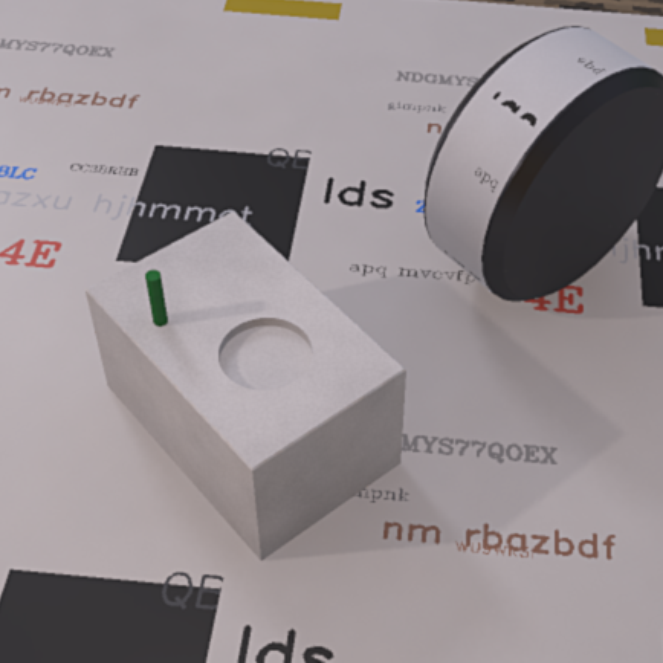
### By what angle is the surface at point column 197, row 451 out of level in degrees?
90

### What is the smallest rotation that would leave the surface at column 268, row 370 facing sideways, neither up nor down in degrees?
90

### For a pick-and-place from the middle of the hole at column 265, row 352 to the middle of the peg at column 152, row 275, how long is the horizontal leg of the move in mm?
31

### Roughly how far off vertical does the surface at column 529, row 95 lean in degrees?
65

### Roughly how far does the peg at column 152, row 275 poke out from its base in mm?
18

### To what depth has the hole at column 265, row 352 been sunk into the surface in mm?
3

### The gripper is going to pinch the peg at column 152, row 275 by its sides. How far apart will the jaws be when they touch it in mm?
4

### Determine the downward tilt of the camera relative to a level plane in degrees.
49

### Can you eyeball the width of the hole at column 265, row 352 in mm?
25

